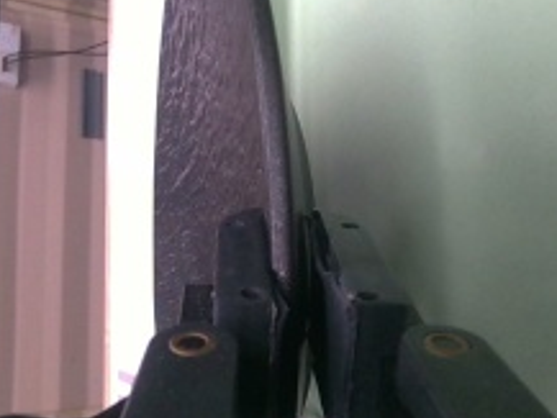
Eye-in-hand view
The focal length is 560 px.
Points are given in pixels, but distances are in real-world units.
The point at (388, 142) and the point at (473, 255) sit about 6 centimeters from each other.
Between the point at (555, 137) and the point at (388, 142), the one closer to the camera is the point at (555, 137).
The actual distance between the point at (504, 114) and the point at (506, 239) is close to 4 centimeters.
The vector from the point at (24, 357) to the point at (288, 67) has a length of 140 centimeters.
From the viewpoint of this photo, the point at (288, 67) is 30 centimeters away.
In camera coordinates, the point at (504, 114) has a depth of 19 centimeters.
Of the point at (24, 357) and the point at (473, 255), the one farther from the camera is the point at (24, 357).
